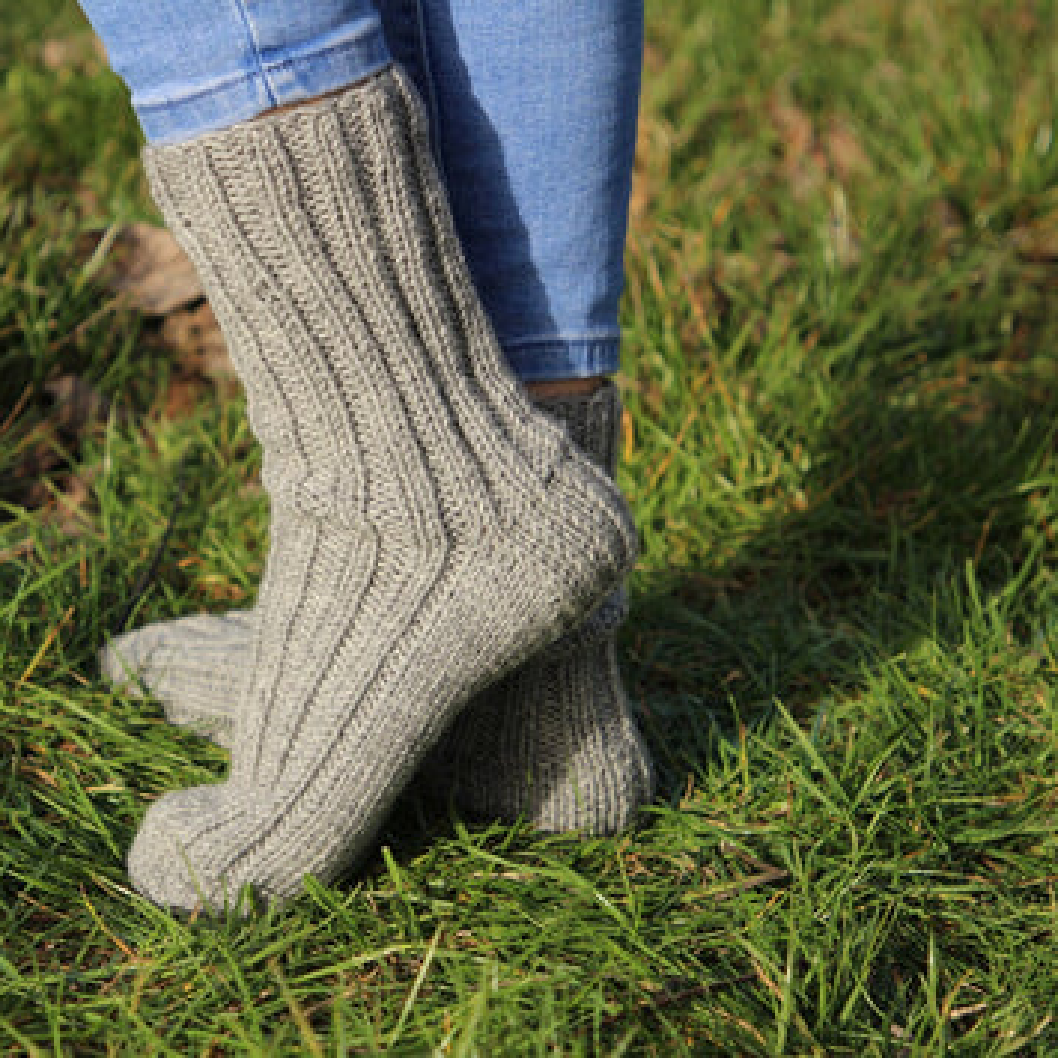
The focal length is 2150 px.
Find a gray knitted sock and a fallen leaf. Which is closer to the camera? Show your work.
Gray knitted sock: at (362, 487), depth ≈ 80.5 cm
Fallen leaf: at (144, 269), depth ≈ 119.1 cm
Compare the depths: 80.5 < 119.1
Answer: gray knitted sock
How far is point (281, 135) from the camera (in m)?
0.76
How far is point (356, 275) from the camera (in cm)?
78.2
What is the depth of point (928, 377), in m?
1.19
